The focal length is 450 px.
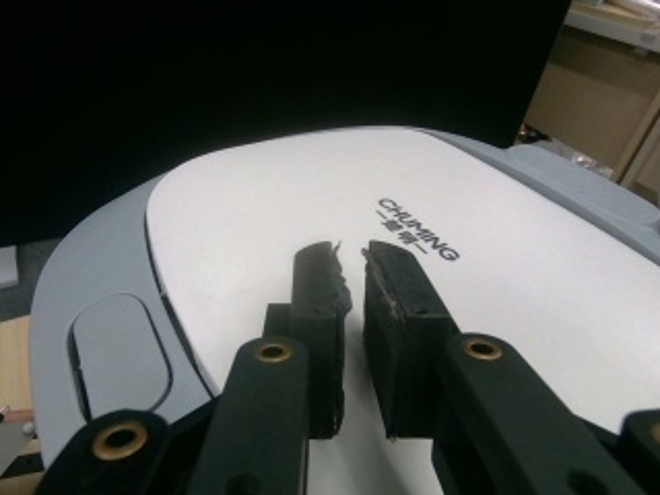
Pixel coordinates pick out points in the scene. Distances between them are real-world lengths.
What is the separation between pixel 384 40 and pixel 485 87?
325 millimetres

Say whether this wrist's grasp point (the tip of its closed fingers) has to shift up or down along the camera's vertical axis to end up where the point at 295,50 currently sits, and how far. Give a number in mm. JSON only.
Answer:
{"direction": "up", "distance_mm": 393}

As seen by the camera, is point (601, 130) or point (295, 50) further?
point (601, 130)

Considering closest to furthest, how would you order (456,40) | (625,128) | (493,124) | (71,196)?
(71,196), (456,40), (493,124), (625,128)

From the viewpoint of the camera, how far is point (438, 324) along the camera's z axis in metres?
0.08

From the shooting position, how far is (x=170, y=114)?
2.713ft

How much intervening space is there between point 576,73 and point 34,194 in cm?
156.5

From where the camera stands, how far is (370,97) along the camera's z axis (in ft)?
3.31

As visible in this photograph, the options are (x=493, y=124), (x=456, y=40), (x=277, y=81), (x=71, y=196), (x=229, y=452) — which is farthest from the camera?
(x=493, y=124)

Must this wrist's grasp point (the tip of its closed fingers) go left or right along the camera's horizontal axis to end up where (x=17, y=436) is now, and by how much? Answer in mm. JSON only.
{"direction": "left", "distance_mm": 189}

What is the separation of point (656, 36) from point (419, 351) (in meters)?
1.56

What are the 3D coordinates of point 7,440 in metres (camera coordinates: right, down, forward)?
(-0.188, 0.112, 0.250)

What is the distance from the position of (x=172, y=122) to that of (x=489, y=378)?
875mm

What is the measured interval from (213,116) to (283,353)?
0.88 meters

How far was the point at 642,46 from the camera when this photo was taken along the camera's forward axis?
4.169ft

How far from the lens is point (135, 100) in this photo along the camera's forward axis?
0.78 m

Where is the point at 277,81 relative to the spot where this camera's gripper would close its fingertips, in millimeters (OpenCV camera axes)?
(-110, -340, 782)

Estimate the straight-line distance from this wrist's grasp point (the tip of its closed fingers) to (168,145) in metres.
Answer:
0.84

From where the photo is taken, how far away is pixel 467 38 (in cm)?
102.0

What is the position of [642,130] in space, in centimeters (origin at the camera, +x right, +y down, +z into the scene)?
(90.1, -33.7, 133.1)

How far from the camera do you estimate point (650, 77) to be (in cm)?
129.2

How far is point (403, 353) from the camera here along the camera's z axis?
0.08 meters

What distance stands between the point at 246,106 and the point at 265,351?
0.89 m

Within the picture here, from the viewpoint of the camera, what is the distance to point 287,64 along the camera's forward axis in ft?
2.90

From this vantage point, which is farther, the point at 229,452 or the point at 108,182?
the point at 108,182

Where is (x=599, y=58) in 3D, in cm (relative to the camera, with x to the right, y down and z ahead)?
(81.7, -57.6, 139.6)

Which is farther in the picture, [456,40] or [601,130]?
[601,130]
